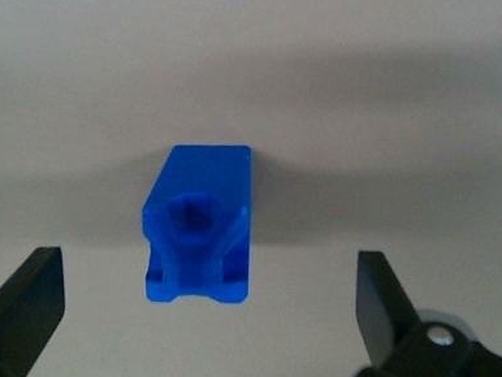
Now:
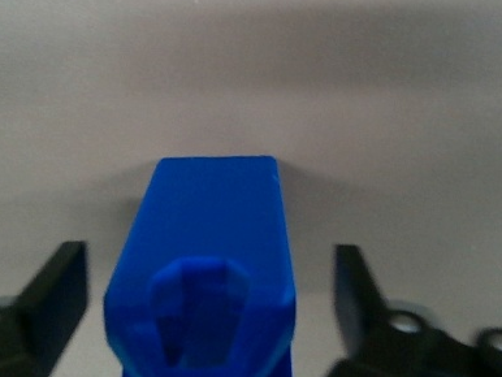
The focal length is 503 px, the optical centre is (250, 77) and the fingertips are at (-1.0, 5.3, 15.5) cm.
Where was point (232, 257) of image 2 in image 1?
[217, 194]
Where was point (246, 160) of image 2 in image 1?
[230, 148]
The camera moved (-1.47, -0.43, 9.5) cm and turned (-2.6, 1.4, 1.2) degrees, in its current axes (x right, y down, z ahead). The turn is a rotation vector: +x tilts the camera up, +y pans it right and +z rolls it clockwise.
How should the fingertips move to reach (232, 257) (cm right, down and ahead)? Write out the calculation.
Same point in image 1: (217, 194)
Lens distortion: small
With the camera's turn undone = (217, 194) rotated by (2.6, -1.4, -1.2) degrees = (207, 171)
Shift in y = 171 - 257 = -86 px
Pixels from centre = 171 - 77 = 94 px
Depth = (focal length × move down - pixels from centre × move ahead) / shift = (503 × (-0.43) - 94 × 9.5) / (-86) = (-216.29 - 893) / (-86) = -1109.29 / (-86) = 12.9 cm
Right of the camera = (x - centre x) × depth / focal length = (232 - 250) × 12.9 / 503 = -0.5 cm
Down from the camera = (y - centre y) × depth / focal length = (257 - 77) × 12.9 / 503 = 4.6 cm
Offset = (right, down, depth) - fingertips = (-0.5, 4.6, 12.9) - (-1.0, 5.3, 15.5) = (0.5, -0.7, -2.6) cm
Is that point where the fingertips would close? yes
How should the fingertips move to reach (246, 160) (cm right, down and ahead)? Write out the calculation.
Same point in image 1: (230, 148)
Lens distortion: small
With the camera's turn undone = (230, 148) rotated by (2.6, -1.4, -1.2) degrees = (219, 125)
Shift in y = 125 - 160 = -35 px
Pixels from centre = 125 - 77 = 48 px
Depth = (focal length × move down - pixels from centre × move ahead) / shift = (503 × (-0.43) - 48 × 9.5) / (-35) = (-216.29 - 456) / (-35) = -672.29 / (-35) = 19.2 cm
Right of the camera = (x - centre x) × depth / focal length = (246 - 250) × 19.2 / 503 = -0.2 cm
Down from the camera = (y - centre y) × depth / focal length = (160 - 77) × 19.2 / 503 = 3.2 cm
Offset = (right, down, depth) - fingertips = (-0.2, 3.2, 19.2) - (-1.0, 5.3, 15.5) = (0.8, -2.1, 3.7) cm
Is that point where the fingertips would close? no
